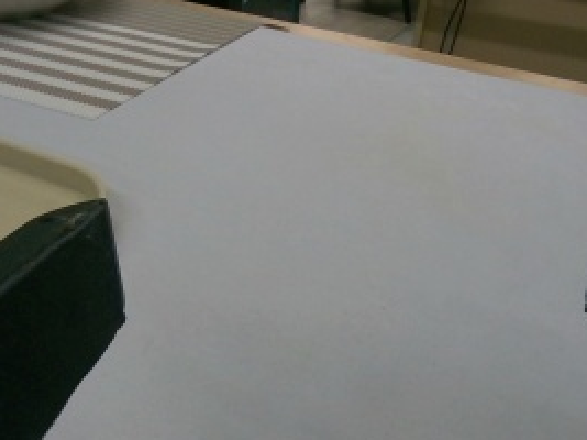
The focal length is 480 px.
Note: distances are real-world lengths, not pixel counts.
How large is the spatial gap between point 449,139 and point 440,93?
7.3 centimetres

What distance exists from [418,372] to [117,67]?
0.299 m

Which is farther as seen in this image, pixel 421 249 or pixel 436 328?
pixel 421 249

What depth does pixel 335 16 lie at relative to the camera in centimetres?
311.8

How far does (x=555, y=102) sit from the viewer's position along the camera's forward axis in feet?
1.105

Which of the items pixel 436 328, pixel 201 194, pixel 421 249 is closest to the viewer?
pixel 436 328

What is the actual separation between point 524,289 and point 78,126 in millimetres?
243

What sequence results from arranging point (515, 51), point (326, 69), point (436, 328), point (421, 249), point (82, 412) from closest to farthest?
1. point (82, 412)
2. point (436, 328)
3. point (421, 249)
4. point (326, 69)
5. point (515, 51)

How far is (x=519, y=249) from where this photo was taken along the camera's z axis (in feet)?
0.660

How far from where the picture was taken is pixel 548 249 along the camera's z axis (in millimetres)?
202

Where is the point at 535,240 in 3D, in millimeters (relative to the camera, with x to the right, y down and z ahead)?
(108, 9, 206)

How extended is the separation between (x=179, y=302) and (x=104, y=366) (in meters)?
0.033

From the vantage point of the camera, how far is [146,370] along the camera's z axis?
0.150 m

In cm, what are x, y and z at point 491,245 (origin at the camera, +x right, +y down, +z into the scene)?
(8.6, 1.1, 20.3)

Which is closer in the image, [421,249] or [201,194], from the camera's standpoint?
[421,249]

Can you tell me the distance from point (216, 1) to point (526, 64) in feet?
3.248

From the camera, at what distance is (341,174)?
245mm

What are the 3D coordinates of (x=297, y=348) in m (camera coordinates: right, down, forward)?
(0.002, 0.042, 0.158)

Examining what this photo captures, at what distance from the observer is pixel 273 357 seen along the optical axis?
155mm

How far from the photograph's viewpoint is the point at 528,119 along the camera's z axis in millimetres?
309

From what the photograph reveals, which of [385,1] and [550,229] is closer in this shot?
[550,229]

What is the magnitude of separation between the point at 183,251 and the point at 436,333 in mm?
102

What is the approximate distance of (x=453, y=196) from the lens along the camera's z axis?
9.16 inches
